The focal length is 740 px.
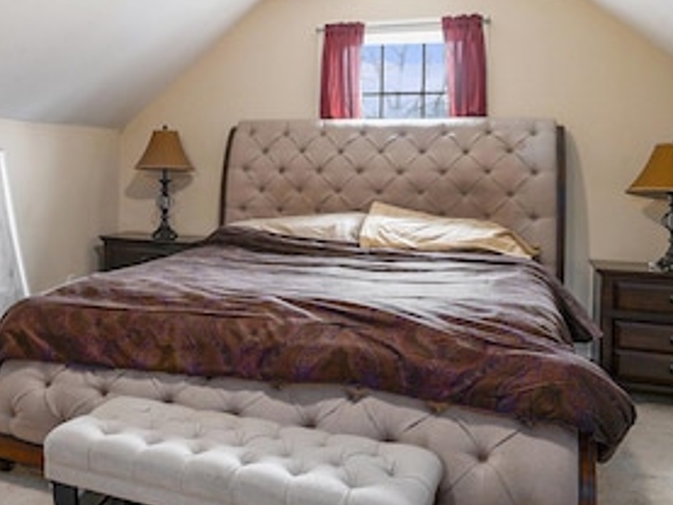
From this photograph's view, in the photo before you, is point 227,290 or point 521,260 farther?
point 521,260

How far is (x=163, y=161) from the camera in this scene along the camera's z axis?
485 cm

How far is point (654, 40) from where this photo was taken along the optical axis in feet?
14.5

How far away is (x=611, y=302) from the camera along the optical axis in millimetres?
4157

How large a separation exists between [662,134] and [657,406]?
1502 millimetres

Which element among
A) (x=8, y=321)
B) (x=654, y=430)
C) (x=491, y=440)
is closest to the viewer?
(x=491, y=440)

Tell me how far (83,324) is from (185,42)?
269 cm

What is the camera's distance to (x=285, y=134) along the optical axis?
487 centimetres

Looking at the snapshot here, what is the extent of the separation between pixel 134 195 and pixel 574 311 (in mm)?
3141

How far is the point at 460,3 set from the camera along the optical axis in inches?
187

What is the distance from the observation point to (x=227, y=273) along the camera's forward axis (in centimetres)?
333

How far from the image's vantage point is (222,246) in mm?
4256

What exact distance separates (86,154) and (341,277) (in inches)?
94.5

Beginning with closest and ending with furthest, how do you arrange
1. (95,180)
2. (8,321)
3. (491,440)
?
(491,440) → (8,321) → (95,180)

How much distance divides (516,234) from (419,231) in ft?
2.06

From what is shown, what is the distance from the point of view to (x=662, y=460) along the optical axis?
3400 millimetres

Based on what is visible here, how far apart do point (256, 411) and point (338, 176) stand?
257 centimetres

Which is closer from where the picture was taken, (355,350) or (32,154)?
(355,350)

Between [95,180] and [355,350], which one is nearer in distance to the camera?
[355,350]

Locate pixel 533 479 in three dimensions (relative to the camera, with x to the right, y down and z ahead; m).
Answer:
(0.49, 0.58, 2.19)

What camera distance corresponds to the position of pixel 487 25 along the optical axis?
473 centimetres

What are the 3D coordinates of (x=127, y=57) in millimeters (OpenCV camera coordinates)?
(-1276, -1196, 4317)

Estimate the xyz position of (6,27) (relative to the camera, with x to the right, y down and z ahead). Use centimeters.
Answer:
(-156, -106, 320)
